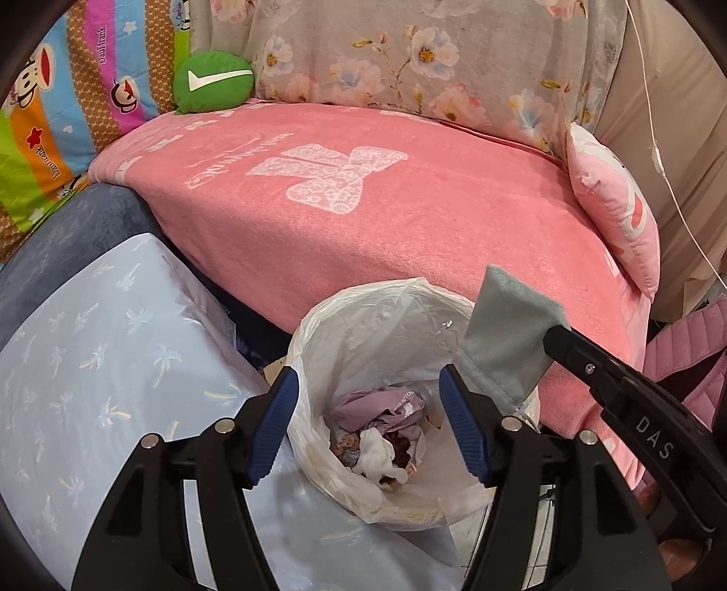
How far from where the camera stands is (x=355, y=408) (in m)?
0.356

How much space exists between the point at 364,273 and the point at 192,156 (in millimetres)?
480

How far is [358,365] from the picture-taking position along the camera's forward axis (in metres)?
0.394

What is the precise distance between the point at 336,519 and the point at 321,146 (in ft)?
1.927

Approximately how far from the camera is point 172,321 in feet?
0.855

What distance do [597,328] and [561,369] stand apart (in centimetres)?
7.4

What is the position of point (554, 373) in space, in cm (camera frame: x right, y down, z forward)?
(24.8, 10.1, 30.7)

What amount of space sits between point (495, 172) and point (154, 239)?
66.2 centimetres

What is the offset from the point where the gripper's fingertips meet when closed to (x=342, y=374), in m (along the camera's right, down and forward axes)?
(-0.038, 0.074, 0.258)

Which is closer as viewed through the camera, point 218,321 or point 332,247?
point 332,247

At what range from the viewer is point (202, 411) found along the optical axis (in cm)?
20.5

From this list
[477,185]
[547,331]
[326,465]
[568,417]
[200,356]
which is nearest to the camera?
[547,331]

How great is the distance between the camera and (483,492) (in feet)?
0.565

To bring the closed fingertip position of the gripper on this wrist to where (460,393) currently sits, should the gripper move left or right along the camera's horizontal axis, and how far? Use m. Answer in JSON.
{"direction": "right", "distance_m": 0.033}

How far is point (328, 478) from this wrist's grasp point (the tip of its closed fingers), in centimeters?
10.7

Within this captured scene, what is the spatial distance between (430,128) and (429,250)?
0.532 metres

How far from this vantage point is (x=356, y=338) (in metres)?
0.345

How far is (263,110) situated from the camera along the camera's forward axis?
0.725 m

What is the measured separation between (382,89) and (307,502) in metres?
0.997

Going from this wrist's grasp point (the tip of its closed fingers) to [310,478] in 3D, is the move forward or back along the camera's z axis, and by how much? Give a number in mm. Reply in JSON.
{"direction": "forward", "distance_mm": 47}

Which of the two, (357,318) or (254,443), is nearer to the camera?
(254,443)

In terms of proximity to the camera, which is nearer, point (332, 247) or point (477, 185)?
point (332, 247)

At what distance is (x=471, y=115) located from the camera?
675 millimetres

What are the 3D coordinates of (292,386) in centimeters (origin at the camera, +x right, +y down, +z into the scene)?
(-3.2, 3.7, 11.0)

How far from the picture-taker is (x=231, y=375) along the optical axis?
23.8cm

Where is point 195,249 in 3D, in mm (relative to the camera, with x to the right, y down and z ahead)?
(-352, -98, 480)

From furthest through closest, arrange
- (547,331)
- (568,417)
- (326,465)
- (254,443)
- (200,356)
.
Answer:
1. (568,417)
2. (200,356)
3. (326,465)
4. (547,331)
5. (254,443)
